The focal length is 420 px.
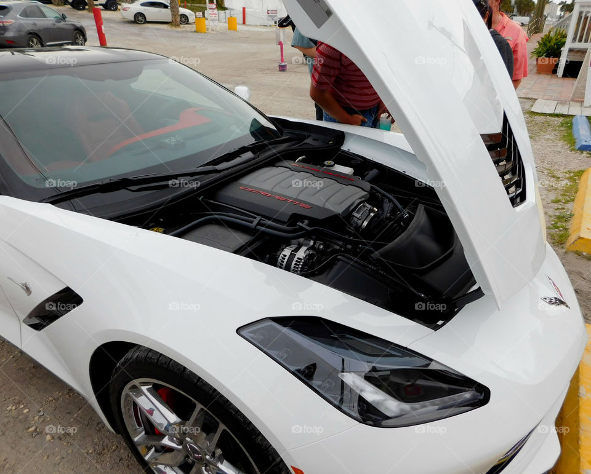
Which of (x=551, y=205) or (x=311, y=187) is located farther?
(x=551, y=205)

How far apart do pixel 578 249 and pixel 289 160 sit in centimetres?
229

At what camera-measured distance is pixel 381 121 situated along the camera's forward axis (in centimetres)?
381

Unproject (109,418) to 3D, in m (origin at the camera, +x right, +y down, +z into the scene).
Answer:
(-0.71, 0.70, 1.61)

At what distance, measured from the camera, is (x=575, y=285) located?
2777mm

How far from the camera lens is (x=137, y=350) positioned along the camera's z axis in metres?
1.36

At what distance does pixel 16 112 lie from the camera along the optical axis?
1788 mm

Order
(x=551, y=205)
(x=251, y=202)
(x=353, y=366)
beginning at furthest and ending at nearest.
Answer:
(x=551, y=205), (x=251, y=202), (x=353, y=366)

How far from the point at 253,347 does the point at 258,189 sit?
857 millimetres

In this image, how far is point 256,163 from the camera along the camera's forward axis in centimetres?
205

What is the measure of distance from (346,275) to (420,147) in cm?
53

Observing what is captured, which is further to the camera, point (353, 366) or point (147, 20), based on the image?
point (147, 20)

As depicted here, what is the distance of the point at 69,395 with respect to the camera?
6.63ft

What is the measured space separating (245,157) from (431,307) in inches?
45.8

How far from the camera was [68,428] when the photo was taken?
72.6 inches

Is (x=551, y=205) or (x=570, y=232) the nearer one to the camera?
(x=570, y=232)

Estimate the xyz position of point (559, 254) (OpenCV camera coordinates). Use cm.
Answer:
(198, 13, 312)

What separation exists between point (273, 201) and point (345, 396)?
0.90m

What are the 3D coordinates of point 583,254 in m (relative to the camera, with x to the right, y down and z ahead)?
(2.17, 0.13, 3.14)

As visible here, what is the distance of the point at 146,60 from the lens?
7.87ft

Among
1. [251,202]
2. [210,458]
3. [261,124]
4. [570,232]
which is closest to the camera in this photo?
[210,458]

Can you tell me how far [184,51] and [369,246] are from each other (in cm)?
1557

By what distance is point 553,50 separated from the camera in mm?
10703
